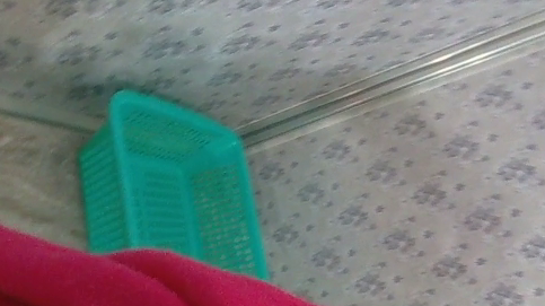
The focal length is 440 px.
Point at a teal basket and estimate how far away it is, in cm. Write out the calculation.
Location: (165, 176)
Edge pixels: (81, 166), (252, 194)
Size in pixels = √((252 - 81)² + (194 - 166)²) = 173 px
Real size ≈ 24.6 cm
Depth = focal length × real size / size in pixels = 440 × 24.6 / 173 = 62.6 cm
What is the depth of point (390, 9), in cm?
52.2
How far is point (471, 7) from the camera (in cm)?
55.6
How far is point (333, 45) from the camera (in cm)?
57.4
